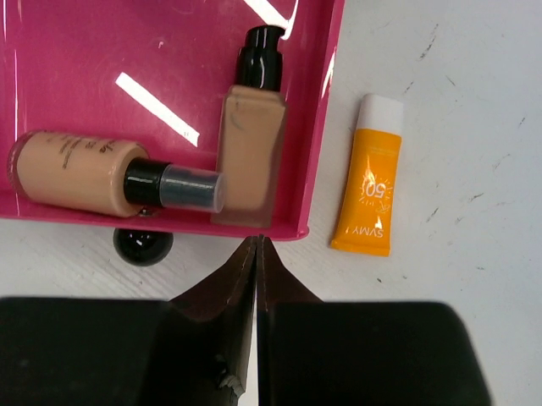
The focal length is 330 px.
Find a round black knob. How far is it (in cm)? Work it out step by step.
Position in the image: (143, 245)
Edge pixels: (114, 246), (169, 250)
Size in pixels = √((169 - 114)² + (250 - 246)²) = 55 px
Real size ≈ 2.7 cm
Depth = focal length · real size / size in pixels = 330 · 2.7 / 55 = 16.2 cm
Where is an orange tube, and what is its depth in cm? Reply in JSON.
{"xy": [368, 186], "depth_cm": 23.8}
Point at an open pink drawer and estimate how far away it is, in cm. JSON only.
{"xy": [68, 51], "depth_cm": 16.2}
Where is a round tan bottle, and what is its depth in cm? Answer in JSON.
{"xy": [76, 173], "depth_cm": 14.3}
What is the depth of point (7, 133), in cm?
16.5
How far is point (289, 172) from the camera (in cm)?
18.6
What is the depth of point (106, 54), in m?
0.166
